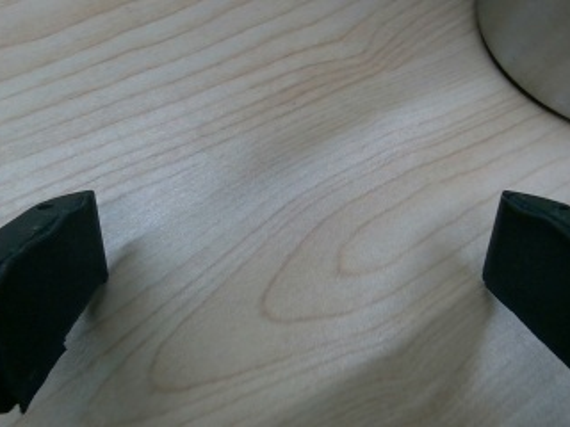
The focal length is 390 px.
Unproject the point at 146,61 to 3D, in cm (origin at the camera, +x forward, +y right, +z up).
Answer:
(12.1, -4.4, 4.9)

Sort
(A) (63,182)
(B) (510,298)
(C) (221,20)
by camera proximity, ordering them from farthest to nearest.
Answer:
(C) (221,20) → (A) (63,182) → (B) (510,298)

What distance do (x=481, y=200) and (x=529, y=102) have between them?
4.0cm

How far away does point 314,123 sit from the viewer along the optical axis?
0.12 metres

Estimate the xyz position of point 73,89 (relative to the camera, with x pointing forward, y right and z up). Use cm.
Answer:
(11.6, -6.5, 3.8)

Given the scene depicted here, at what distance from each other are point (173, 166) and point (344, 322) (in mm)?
63

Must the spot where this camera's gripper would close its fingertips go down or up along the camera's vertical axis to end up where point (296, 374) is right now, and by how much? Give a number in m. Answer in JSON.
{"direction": "down", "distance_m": 0.036}

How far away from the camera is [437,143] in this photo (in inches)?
4.58

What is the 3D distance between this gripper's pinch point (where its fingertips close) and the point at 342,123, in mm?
32

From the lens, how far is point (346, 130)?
0.381ft

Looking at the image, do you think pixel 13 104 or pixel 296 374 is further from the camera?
pixel 13 104

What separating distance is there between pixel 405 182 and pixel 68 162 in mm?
96

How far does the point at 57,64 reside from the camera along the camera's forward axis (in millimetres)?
119

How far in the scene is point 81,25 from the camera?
12.5 centimetres

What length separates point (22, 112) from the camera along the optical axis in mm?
112

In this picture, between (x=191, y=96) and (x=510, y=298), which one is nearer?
(x=510, y=298)

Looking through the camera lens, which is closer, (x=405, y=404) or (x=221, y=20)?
(x=405, y=404)

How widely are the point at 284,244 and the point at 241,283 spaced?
0.59 inches

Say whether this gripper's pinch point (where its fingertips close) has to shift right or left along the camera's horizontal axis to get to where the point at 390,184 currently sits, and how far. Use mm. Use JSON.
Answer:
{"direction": "right", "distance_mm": 25}

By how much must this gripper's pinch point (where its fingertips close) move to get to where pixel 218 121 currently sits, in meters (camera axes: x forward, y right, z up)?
(0.002, -0.025, 0.029)

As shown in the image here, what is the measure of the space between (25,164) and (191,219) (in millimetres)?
51

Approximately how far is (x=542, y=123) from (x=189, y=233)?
4.37 inches

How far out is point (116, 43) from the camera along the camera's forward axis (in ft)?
0.41

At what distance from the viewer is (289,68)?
124 millimetres

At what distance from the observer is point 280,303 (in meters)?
0.10

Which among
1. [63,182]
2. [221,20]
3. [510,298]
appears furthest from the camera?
[221,20]

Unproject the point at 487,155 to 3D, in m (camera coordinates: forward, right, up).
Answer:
(0.116, 0.059, 0.017)
